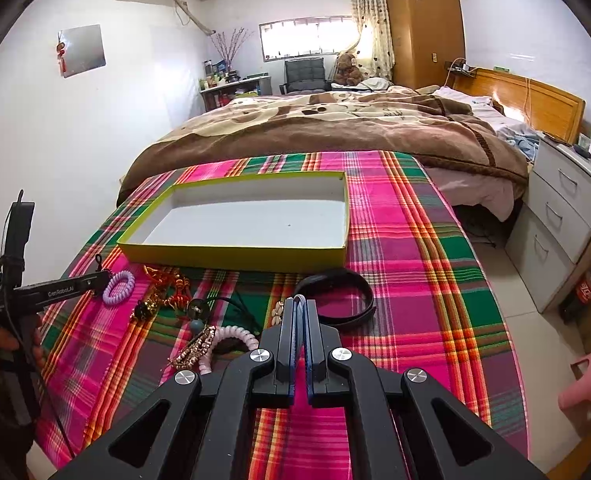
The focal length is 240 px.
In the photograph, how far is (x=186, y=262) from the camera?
23.9cm

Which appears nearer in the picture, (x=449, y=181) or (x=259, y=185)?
(x=259, y=185)

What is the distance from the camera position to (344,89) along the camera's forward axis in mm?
2121

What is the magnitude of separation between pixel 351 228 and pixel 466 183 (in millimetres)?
679

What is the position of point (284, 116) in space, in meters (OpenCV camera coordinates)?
(-0.048, -0.534, 0.949)

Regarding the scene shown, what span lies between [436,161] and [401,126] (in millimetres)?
228

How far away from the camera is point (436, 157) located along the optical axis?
26.30 inches

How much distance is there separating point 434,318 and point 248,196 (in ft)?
0.937

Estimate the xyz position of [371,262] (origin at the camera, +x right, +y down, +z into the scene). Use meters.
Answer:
(0.072, 0.021, 0.222)

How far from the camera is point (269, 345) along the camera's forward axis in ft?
0.264

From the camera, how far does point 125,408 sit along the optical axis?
124 millimetres

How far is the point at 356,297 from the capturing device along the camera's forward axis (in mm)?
195

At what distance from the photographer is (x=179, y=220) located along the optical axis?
0.328 meters

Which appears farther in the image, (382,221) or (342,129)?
(342,129)

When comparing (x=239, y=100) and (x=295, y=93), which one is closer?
(x=239, y=100)

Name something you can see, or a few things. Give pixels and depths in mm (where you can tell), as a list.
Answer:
- shell flower charm (279, 312)
- pink spiral tie (229, 332)
- brown blanket (338, 129): 793 mm
- black band (338, 293)
- bead pendant (197, 316): 187 mm

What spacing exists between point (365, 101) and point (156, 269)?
1.364 m

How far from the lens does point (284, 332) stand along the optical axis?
0.088 meters
